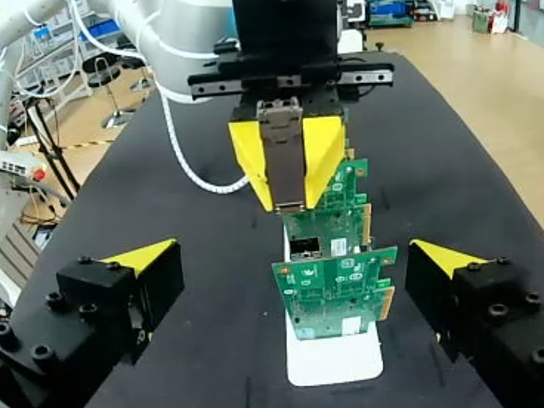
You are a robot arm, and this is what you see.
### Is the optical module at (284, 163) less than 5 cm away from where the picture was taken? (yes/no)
No

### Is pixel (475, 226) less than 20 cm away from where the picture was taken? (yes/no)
No

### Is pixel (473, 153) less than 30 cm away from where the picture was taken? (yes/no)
No

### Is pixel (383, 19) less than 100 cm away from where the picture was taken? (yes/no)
No

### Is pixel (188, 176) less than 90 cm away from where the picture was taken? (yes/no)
Yes

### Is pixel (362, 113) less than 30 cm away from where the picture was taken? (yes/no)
No

